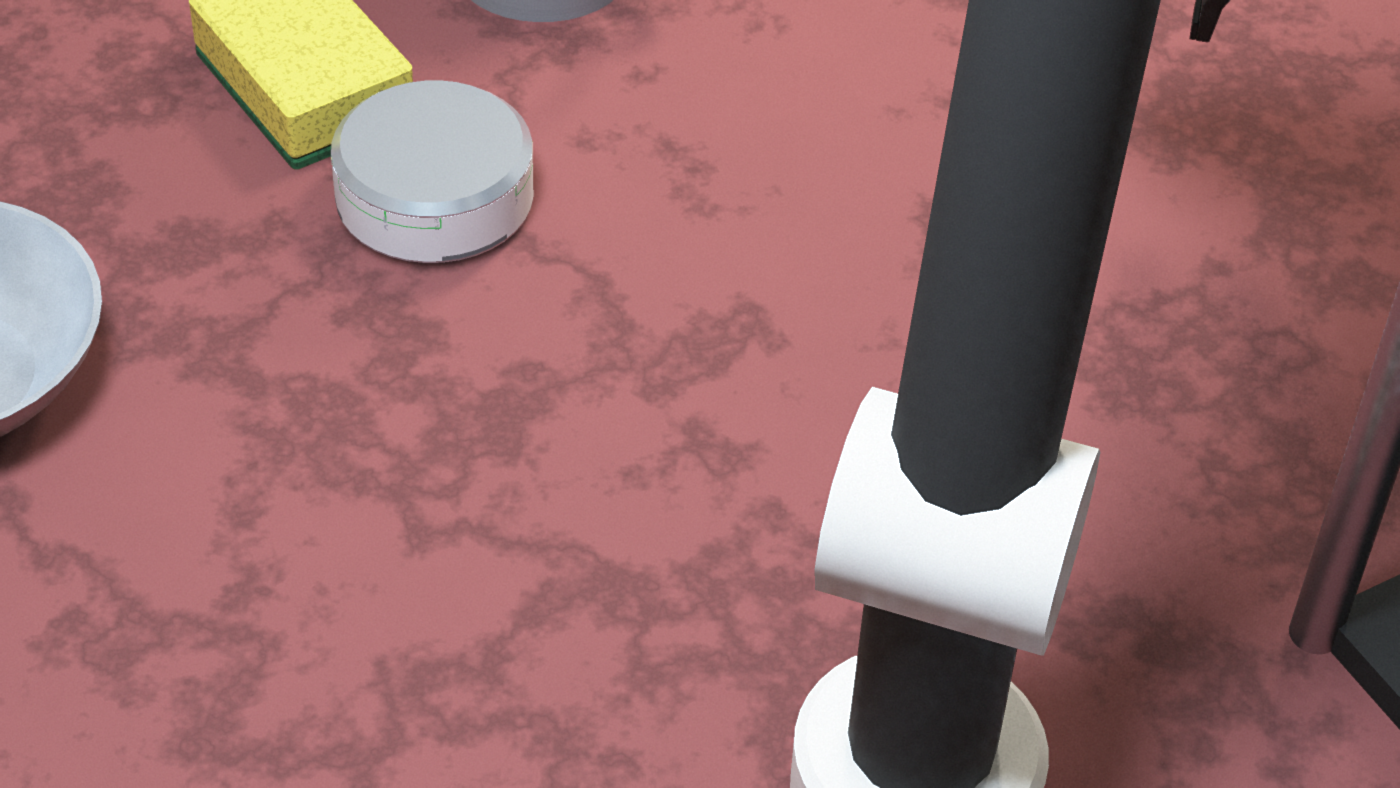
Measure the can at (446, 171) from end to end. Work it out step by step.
True size: about 8.3 cm
Edge pixels: (332, 171), (532, 171)
Size in the image = 532 - 332 = 200 px
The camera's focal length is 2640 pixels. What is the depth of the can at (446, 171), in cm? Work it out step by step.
Distance from the camera = focal length * true size / size in the image = 2640 * 8.3 / 200 = 109.6 cm
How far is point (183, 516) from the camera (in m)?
1.02
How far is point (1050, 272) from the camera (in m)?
0.74
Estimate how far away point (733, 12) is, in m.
1.23
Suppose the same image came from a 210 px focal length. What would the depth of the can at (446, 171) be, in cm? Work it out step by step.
Distance from the camera = focal length * true size / size in the image = 210 * 8.3 / 200 = 8.7 cm
